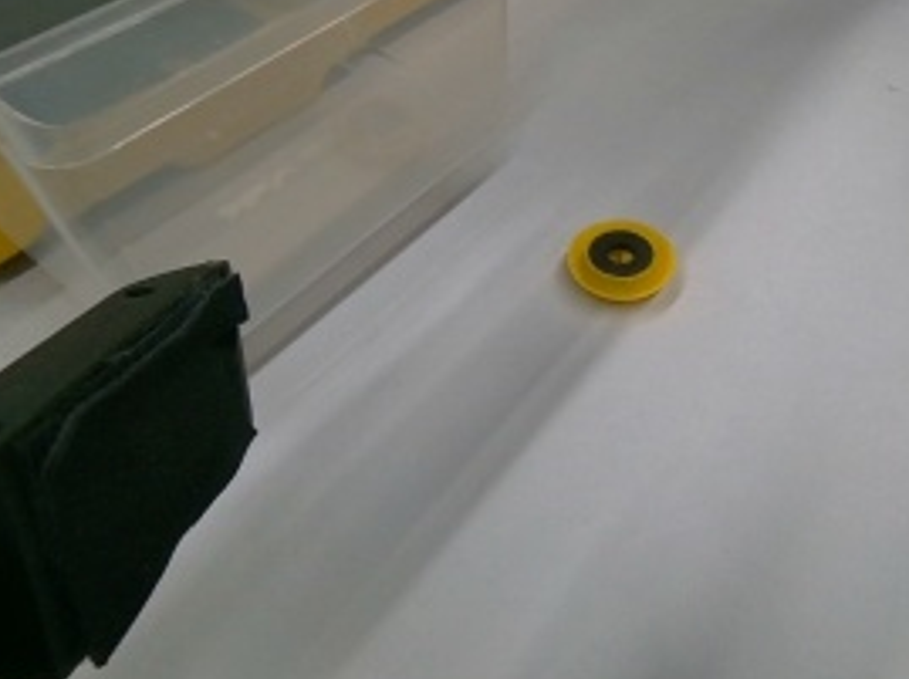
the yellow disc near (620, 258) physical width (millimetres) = 29
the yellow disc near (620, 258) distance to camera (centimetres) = 20.5
